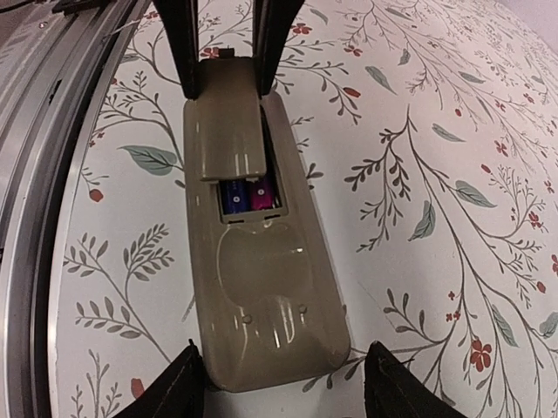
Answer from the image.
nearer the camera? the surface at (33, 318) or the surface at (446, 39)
the surface at (33, 318)
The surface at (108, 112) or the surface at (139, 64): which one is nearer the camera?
the surface at (108, 112)
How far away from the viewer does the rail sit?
13.7 cm
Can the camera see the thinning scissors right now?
no
